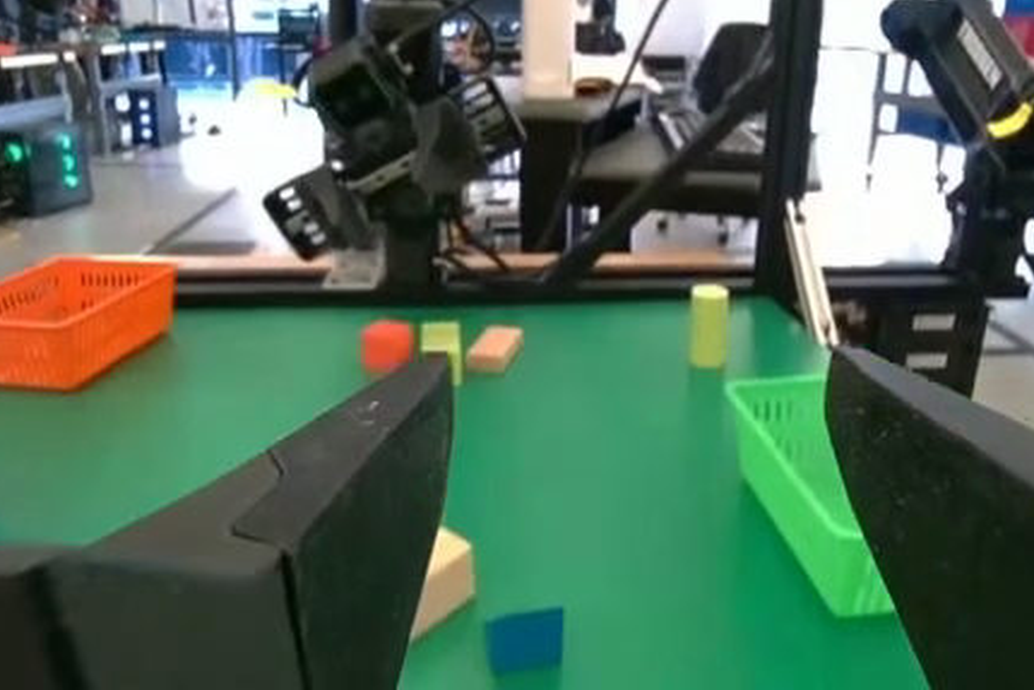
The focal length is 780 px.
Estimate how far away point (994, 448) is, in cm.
7.5
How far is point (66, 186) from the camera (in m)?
4.238
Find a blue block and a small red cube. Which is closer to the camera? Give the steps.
Blue block: pixel (523, 633), depth ~ 32.2 cm
Small red cube: pixel (388, 340), depth ~ 59.7 cm
Depths: 32.2 < 59.7
Closer: blue block
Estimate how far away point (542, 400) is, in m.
0.559
